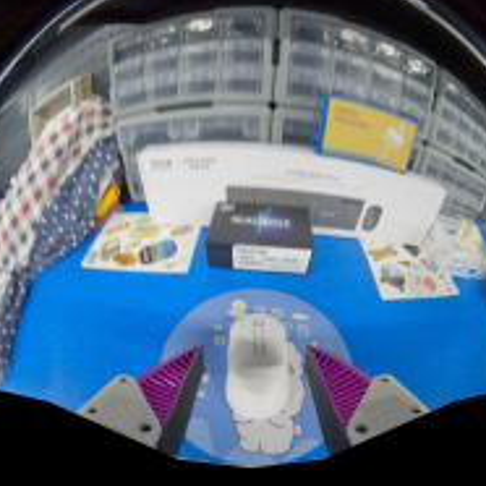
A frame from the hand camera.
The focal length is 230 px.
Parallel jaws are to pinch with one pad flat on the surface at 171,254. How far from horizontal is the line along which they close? 88°.
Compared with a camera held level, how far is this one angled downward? 43°.
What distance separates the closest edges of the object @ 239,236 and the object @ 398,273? 111 mm.
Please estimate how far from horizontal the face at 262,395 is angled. 47°.
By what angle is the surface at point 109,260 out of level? 0°.
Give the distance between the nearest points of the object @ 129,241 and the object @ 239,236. 31 mm.
